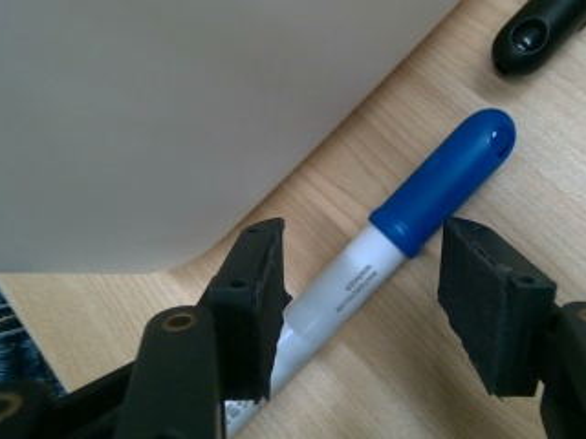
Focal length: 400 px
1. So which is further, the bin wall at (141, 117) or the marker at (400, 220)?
The marker.
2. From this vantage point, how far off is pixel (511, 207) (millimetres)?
~110 mm.
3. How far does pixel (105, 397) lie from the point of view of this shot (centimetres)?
~6.4 cm.
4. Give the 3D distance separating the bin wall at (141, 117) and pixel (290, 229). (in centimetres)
~6.7 cm.
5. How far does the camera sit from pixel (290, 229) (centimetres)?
~12.8 cm.
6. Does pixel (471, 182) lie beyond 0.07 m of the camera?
Yes.
